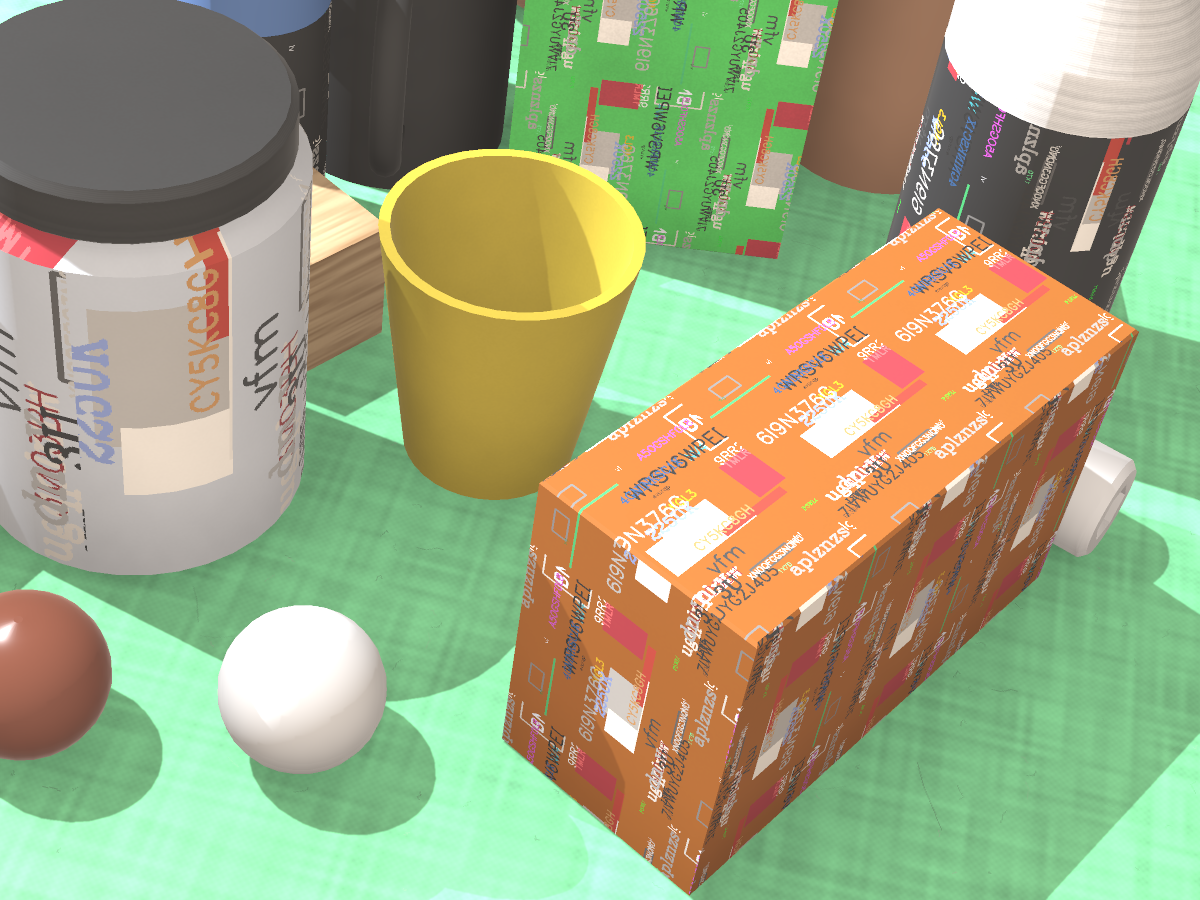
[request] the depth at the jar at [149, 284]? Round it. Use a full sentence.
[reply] Along the camera's viewing axis, the jar at [149, 284] is 46 cm out.
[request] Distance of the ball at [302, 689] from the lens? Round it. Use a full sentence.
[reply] Looking through the camera, the ball at [302, 689] is about 47 cm away.
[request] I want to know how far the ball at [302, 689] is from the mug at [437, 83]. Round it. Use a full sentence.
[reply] The vector from the ball at [302, 689] to the mug at [437, 83] has a length of 23 cm.
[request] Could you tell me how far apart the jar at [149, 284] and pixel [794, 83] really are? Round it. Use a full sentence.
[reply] The distance from the jar at [149, 284] to pixel [794, 83] is 23 cm.
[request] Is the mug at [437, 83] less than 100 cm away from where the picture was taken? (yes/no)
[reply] Yes.
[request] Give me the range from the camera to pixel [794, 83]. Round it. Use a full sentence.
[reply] Pixel [794, 83] sits 61 cm from the camera.
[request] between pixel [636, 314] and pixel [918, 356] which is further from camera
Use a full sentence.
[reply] Checking pixel [636, 314] against pixel [918, 356], the farther from the camera turns out to be pixel [636, 314].
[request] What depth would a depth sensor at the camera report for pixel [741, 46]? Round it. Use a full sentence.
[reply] Looking through the camera, pixel [741, 46] is about 60 cm away.
